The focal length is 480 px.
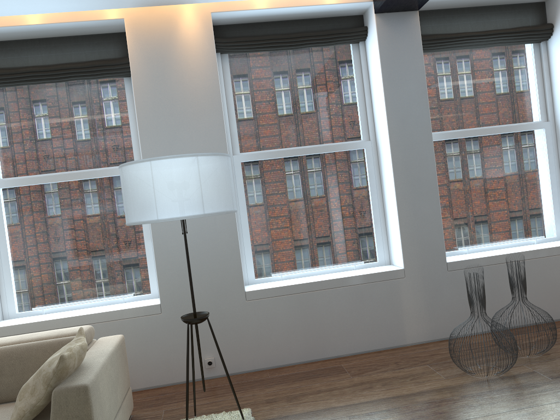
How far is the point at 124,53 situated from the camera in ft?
13.7

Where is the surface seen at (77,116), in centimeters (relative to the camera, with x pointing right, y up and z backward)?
(-176, 81, -421)

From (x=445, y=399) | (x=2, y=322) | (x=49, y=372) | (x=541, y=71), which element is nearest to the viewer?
(x=49, y=372)

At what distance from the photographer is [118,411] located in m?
3.04

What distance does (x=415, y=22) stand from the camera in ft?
13.9

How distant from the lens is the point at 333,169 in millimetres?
4480

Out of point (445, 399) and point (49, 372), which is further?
point (445, 399)

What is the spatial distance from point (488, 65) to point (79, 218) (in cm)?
408

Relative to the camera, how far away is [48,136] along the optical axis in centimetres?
419

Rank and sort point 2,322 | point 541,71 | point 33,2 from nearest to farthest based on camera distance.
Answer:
point 33,2
point 2,322
point 541,71

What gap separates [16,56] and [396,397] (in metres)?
4.01

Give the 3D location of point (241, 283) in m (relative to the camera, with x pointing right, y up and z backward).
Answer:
(-0.32, -0.61, -4.04)

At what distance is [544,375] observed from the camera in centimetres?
330

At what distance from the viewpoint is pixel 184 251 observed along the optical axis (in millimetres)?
3978

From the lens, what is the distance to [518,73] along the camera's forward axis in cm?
475

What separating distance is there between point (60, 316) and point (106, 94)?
1.92m

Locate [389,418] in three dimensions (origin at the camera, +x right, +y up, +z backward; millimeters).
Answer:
(669, -1271, -2961)

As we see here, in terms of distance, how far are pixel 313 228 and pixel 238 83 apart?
1.48 meters

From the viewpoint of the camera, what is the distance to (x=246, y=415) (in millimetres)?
3192

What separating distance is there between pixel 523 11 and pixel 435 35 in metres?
0.97

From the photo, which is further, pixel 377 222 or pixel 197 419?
pixel 377 222

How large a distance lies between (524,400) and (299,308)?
5.82ft

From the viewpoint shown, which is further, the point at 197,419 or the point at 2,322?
the point at 2,322
